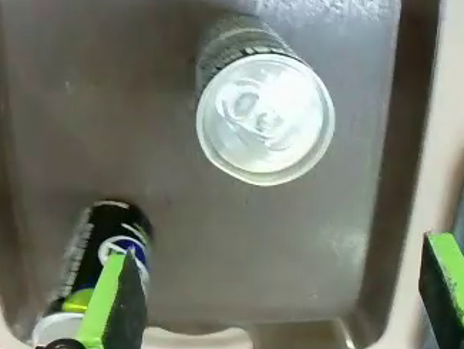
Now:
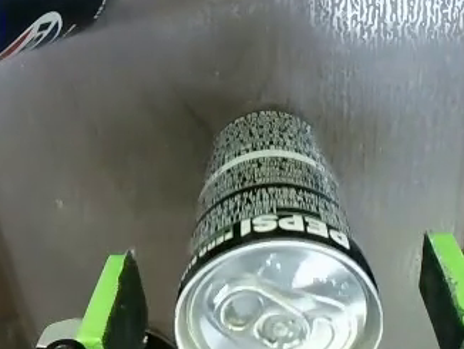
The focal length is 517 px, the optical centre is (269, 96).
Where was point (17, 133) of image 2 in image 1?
[39, 22]
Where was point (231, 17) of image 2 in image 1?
out of view
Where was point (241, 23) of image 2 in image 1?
out of view
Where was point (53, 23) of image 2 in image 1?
out of view
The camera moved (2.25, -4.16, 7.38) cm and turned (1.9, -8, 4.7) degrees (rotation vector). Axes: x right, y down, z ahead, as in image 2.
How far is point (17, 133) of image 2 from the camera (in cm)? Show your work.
Same point in image 1: (39, 22)
Lens distortion: too large to triangulate
Estimated depth ≈ 22.8 cm
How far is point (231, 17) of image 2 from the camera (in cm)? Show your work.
Same point in image 1: out of view, so can't triangulate
Estimated depth ≈ 21.4 cm
